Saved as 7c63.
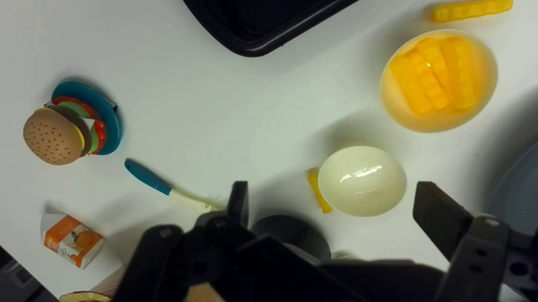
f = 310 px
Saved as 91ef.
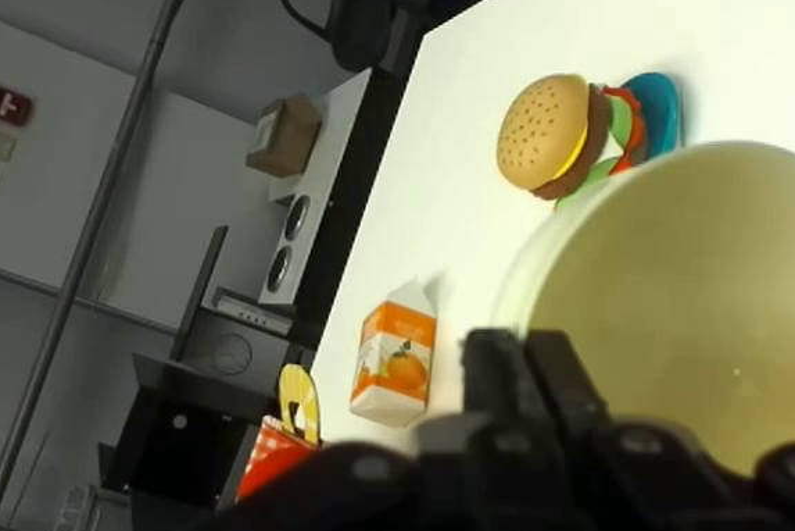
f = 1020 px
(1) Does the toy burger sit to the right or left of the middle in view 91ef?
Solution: right
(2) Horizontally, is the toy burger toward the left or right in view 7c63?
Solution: left
